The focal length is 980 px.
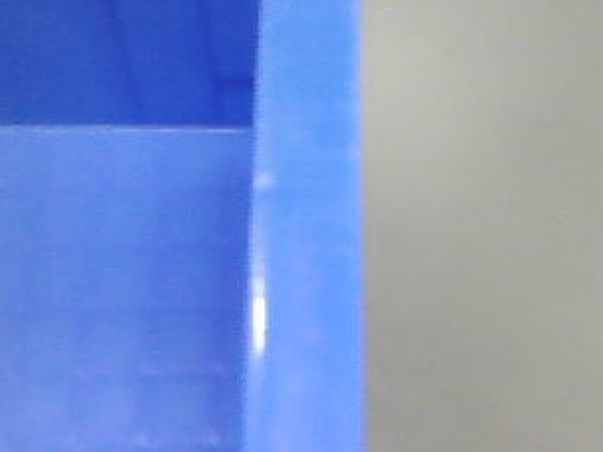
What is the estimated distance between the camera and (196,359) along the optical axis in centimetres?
30.2

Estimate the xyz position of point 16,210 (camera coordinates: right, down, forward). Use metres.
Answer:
(-0.092, -0.005, 0.316)

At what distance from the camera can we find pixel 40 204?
0.317 meters

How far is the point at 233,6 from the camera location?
27.5 centimetres

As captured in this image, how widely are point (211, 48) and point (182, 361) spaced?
0.095m

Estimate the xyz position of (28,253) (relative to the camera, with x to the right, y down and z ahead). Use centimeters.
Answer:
(-8.7, 0.9, 30.9)

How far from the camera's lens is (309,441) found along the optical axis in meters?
0.102

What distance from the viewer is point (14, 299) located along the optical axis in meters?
0.300

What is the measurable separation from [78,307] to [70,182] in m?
0.045

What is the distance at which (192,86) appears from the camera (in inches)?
12.15

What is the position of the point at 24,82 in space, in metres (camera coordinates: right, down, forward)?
(-0.086, -0.045, 0.307)

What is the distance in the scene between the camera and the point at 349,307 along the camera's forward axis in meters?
0.111

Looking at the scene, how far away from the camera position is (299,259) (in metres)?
0.114

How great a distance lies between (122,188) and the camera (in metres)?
0.319

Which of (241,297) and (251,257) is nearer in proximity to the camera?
(251,257)

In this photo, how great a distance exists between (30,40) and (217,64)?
55 millimetres

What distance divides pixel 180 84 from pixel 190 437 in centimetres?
10.9

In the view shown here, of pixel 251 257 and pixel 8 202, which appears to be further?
pixel 8 202

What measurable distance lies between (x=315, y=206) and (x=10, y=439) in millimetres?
196
